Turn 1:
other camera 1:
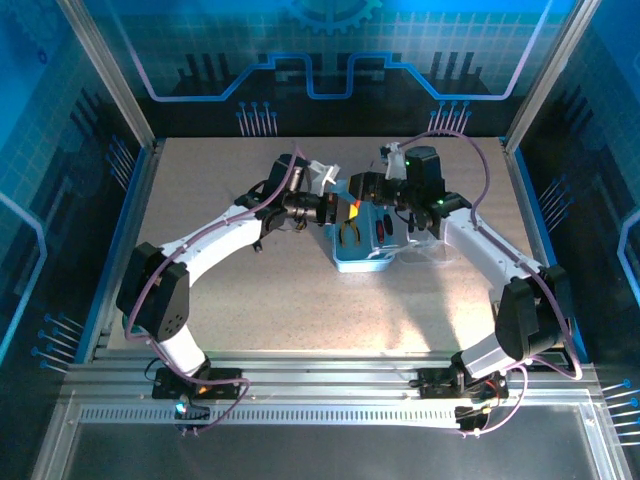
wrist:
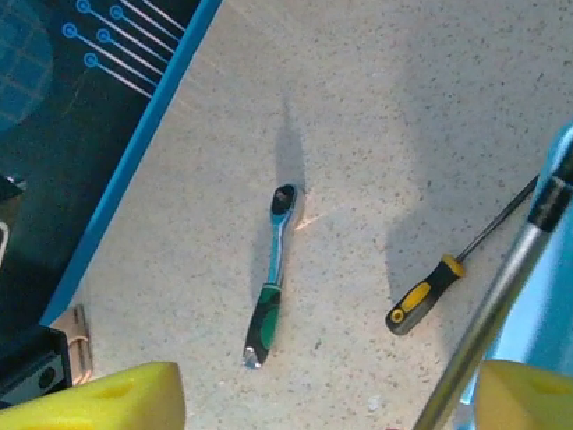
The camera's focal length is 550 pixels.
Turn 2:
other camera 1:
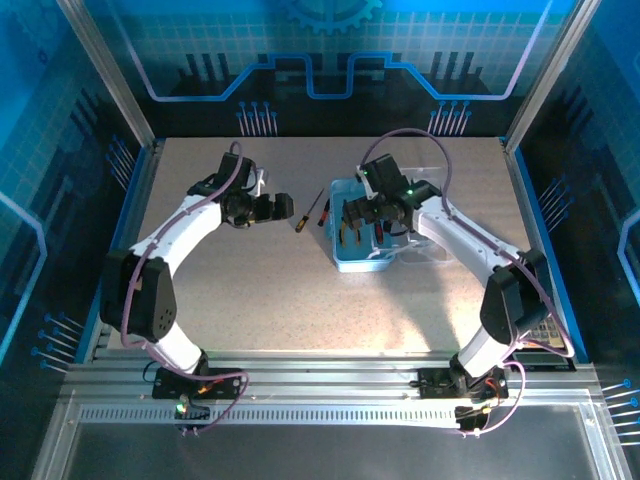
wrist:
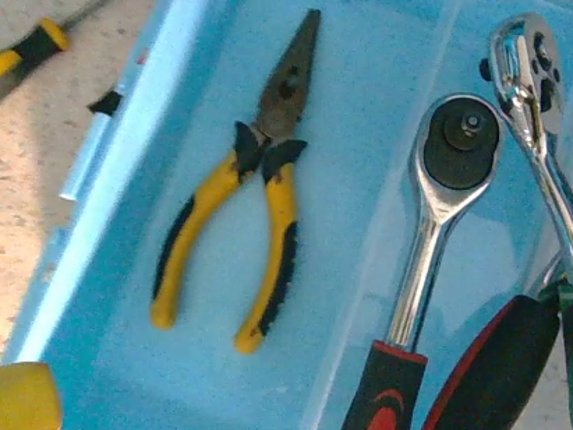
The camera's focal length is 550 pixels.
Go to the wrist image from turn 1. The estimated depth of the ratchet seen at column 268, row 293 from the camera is 0.433m.
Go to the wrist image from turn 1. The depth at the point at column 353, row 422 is 0.356m.
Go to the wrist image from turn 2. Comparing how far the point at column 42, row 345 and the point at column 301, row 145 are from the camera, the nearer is the point at column 42, row 345.
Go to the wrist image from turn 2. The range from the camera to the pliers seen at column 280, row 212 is 0.244m.
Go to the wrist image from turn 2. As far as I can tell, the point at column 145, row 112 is 0.205m from the camera.
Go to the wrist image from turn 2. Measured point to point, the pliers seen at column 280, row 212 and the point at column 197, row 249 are 0.042m apart.
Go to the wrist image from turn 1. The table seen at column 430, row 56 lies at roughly 0.428m from the camera.
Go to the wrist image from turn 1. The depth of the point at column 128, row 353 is 0.556m.
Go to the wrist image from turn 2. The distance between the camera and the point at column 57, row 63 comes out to 0.268m.
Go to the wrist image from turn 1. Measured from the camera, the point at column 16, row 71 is 0.668m away.
